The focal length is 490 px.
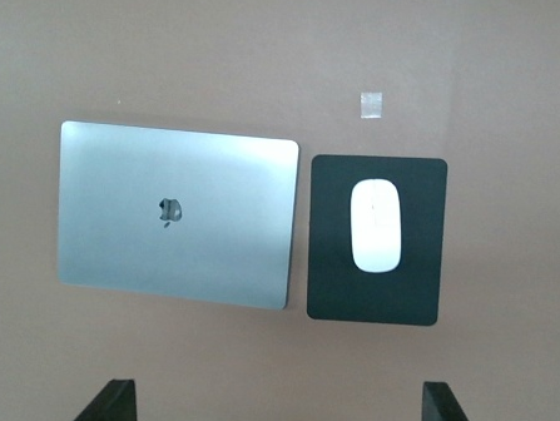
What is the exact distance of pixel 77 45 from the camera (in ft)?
2.034

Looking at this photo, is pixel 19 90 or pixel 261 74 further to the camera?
pixel 19 90

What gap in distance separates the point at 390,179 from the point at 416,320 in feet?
0.582

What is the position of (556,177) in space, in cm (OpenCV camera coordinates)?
(32.5, -3.9, 54.8)

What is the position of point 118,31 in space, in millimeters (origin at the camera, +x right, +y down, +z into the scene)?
(-199, -221, 610)

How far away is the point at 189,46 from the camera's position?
598mm

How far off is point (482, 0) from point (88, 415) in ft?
1.895

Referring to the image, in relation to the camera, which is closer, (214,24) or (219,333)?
(214,24)

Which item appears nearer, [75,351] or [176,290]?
[176,290]

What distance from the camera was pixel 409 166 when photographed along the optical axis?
0.573 metres

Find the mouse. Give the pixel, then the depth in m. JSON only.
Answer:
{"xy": [375, 226], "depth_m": 0.585}

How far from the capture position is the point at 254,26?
0.583m

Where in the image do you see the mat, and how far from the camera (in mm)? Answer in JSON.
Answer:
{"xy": [332, 280], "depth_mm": 604}

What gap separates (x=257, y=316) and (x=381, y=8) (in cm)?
40.5

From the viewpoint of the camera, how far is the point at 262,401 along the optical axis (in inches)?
25.10

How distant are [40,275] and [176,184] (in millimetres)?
231

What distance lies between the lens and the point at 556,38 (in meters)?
0.530

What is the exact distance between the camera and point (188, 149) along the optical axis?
603 millimetres

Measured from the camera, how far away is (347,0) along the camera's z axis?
1.845 feet
